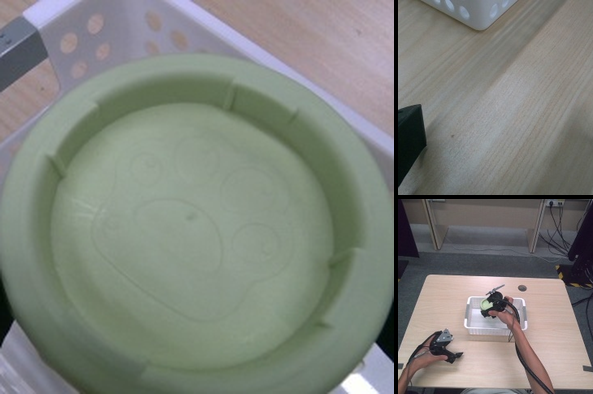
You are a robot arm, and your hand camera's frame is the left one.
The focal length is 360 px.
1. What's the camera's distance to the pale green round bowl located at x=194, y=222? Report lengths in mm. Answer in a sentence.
The estimated depth of the pale green round bowl located at x=194, y=222 from the camera is 73 mm.
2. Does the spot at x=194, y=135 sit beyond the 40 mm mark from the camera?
yes
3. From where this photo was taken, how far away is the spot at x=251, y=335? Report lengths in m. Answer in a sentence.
The estimated depth of the spot at x=251, y=335 from the camera is 0.066 m.
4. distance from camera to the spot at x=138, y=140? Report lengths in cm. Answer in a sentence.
In camera coordinates, the spot at x=138, y=140 has a depth of 7.8 cm.
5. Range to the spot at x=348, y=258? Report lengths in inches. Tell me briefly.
The spot at x=348, y=258 is at a depth of 2.7 in.
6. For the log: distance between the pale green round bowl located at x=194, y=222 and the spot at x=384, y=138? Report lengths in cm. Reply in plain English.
Straight-line distance, the pale green round bowl located at x=194, y=222 to the spot at x=384, y=138: 7.7 cm.
